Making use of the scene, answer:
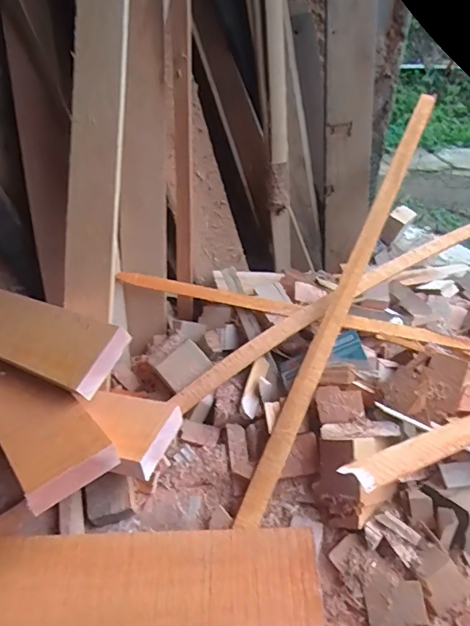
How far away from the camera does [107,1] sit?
0.715 m

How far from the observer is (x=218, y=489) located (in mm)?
664

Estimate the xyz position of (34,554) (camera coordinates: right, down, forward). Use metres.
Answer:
(-0.245, 0.296, 0.569)

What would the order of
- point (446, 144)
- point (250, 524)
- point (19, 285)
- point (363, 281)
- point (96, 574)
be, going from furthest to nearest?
1. point (446, 144)
2. point (19, 285)
3. point (363, 281)
4. point (250, 524)
5. point (96, 574)

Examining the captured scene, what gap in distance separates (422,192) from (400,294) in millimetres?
1133

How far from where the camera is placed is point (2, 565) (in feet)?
1.840

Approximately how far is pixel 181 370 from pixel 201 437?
4.41 inches

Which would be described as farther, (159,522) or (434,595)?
(159,522)

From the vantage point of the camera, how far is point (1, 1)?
86.0cm

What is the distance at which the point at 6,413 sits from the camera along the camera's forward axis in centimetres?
68.4

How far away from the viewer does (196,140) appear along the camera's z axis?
88.1 cm

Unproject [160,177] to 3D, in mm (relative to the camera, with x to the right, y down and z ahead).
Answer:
(-133, -242, 832)

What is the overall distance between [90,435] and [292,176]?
2.304ft

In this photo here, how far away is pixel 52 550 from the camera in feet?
1.874

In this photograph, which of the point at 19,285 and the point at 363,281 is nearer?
the point at 363,281

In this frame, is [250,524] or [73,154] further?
[73,154]

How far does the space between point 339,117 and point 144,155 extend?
1.397 feet

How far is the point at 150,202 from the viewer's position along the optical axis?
832 millimetres

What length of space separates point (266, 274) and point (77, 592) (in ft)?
2.097

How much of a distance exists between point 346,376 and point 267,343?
0.457ft

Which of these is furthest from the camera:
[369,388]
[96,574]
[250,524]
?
[369,388]

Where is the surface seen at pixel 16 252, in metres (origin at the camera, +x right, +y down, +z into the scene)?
(-0.451, -0.125, 0.961)

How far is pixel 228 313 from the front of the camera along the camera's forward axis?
0.900 metres
